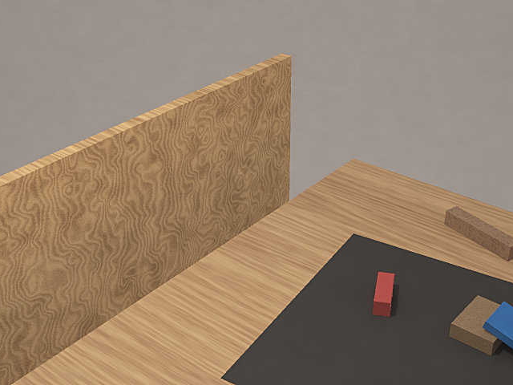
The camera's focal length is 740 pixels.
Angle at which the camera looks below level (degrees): 30°
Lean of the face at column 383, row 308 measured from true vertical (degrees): 0°
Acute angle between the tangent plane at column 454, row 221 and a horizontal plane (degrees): 90°
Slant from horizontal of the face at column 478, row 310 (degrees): 0°
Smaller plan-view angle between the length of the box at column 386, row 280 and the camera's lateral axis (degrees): 77°
